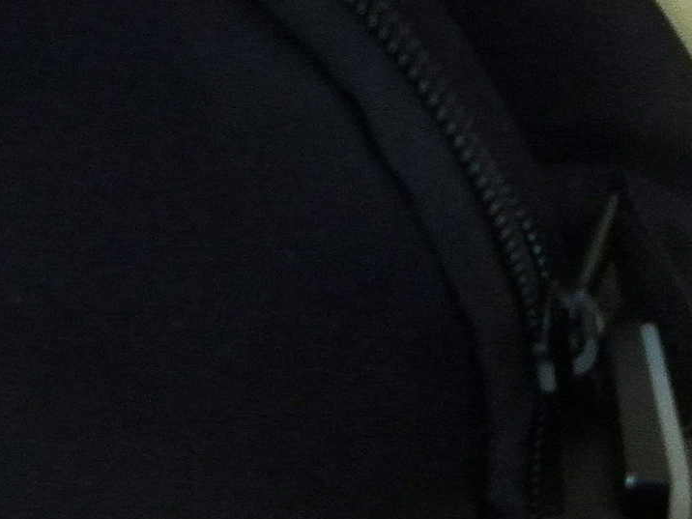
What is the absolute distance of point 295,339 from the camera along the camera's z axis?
0.172 m

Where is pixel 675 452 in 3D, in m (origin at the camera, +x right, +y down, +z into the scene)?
(0.037, 0.022, 0.111)

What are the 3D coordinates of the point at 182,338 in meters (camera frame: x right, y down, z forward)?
(-0.026, 0.013, 0.170)

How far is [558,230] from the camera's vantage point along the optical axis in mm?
167

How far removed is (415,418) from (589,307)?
0.125ft

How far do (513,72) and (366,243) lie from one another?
0.133 ft

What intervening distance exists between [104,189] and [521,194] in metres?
0.066

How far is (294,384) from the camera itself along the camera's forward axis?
0.565 ft

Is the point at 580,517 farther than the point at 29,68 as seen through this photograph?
No

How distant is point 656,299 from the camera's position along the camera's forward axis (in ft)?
0.537

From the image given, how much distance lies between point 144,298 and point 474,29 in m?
0.073

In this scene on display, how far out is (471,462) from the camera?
0.176 m

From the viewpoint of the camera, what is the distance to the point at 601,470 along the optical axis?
0.391 ft

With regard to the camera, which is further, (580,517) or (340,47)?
(340,47)

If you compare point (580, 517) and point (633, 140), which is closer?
point (580, 517)

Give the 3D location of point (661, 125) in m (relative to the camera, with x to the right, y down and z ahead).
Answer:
(0.057, -0.024, 0.177)

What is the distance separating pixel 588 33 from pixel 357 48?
4.3cm

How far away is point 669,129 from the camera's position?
6.99 inches

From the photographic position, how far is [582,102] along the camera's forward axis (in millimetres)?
178

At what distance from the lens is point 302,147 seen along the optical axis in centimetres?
17.3
